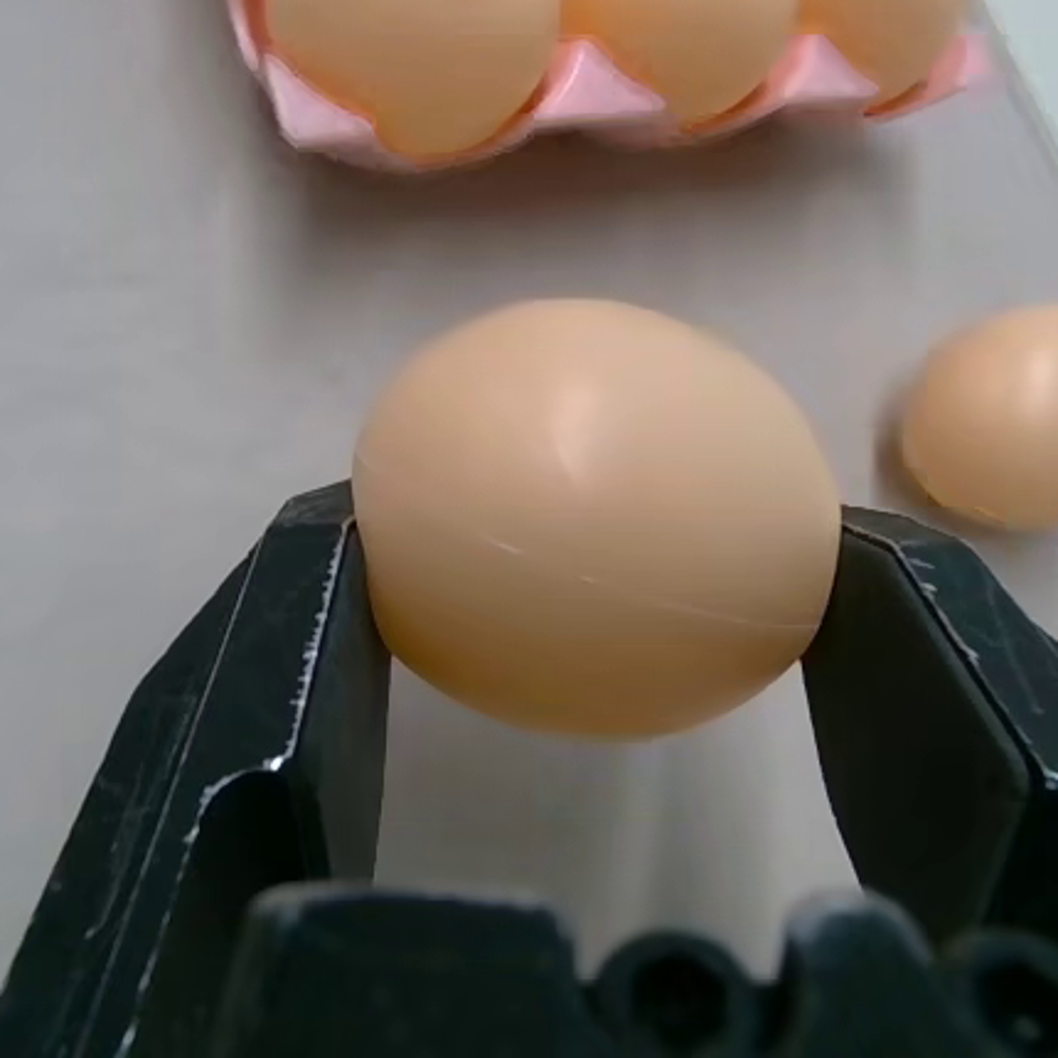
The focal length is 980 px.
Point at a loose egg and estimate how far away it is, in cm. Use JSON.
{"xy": [594, 513], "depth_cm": 7.5}
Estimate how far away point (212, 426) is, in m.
0.126
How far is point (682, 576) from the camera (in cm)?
7.6
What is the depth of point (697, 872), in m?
0.115
